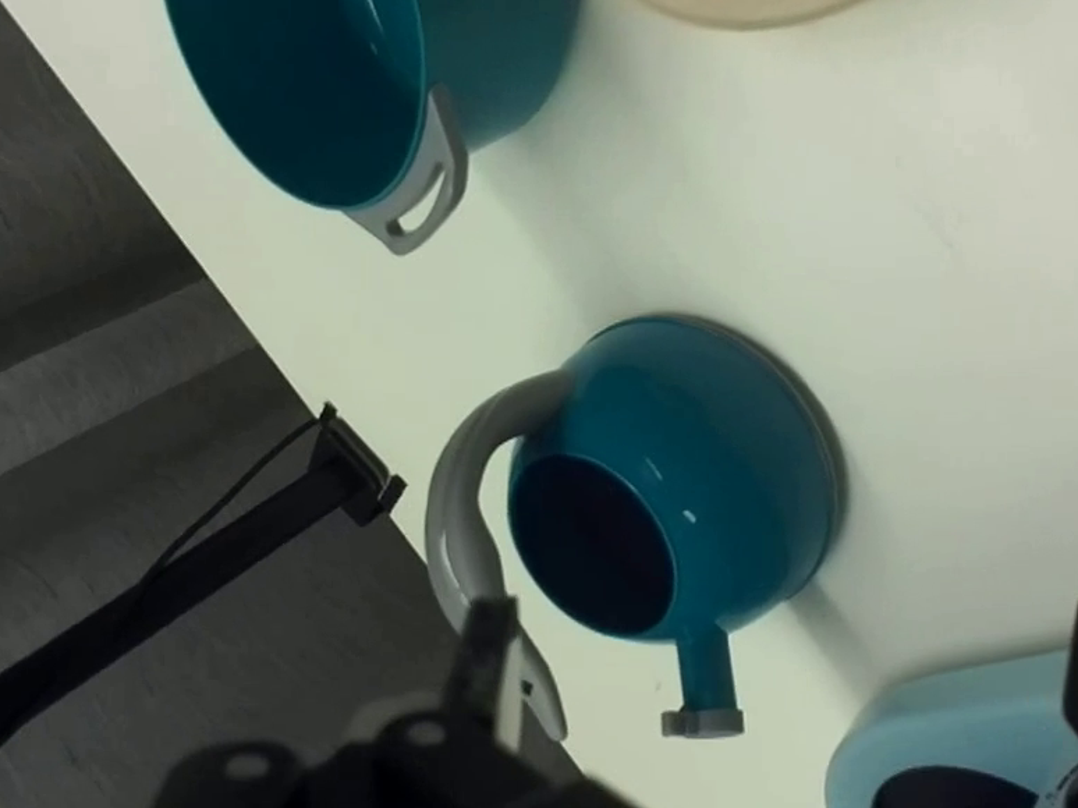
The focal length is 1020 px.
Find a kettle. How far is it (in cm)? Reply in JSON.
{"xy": [722, 461], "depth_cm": 32.9}
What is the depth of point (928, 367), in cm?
32.1
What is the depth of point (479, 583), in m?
0.306
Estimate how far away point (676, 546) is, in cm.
32.7
